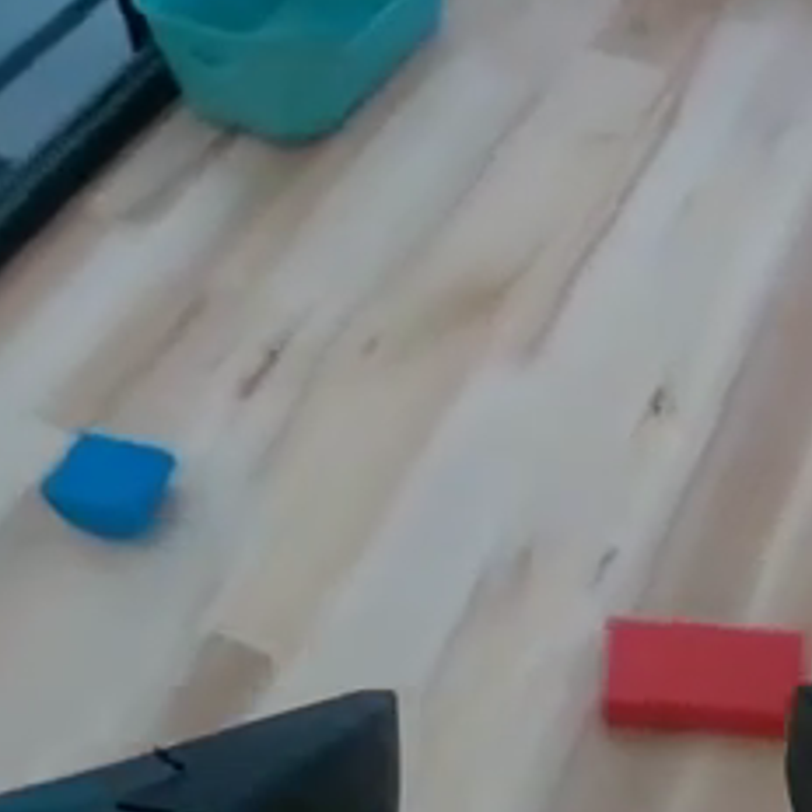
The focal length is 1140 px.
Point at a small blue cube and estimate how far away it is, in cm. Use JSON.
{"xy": [106, 481], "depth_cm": 40.3}
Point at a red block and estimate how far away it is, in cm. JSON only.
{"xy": [705, 677], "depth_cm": 34.4}
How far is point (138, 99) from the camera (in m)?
0.562
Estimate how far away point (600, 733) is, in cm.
35.1
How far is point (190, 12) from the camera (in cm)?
55.5
